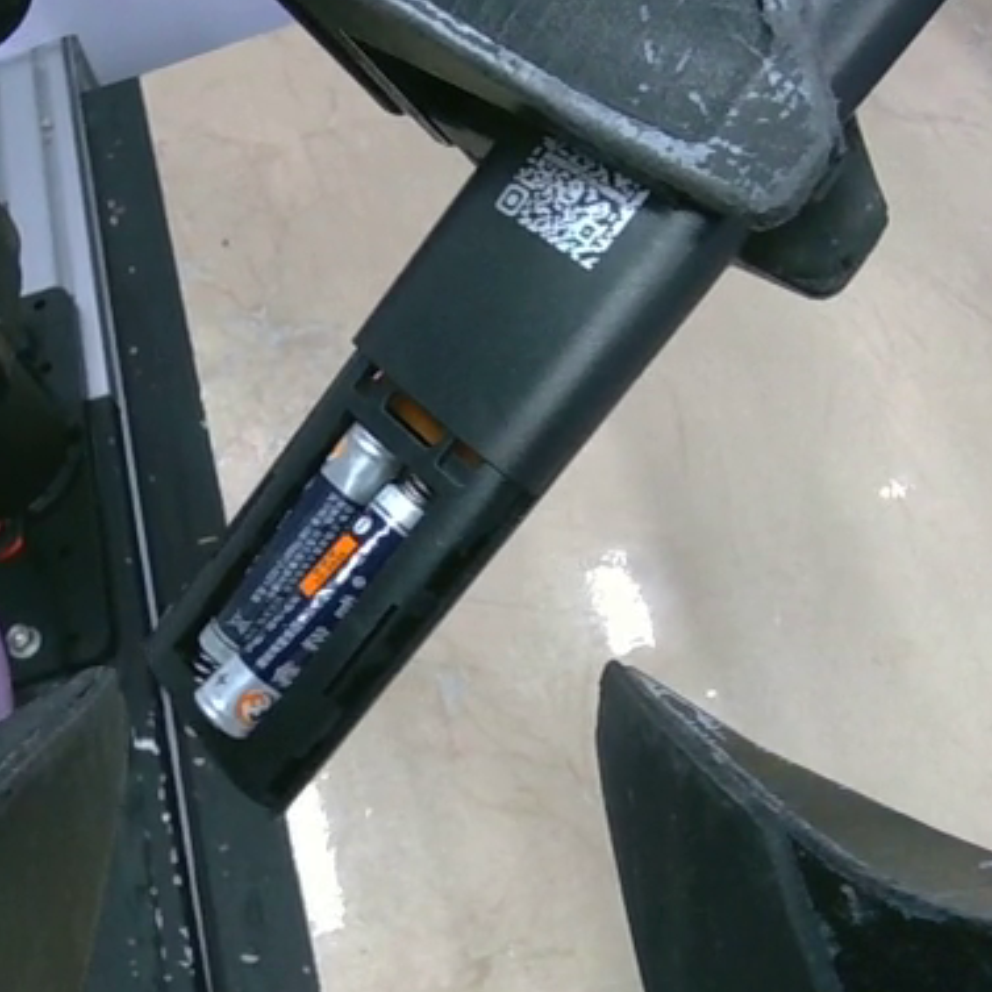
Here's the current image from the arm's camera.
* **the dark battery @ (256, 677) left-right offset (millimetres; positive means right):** -15
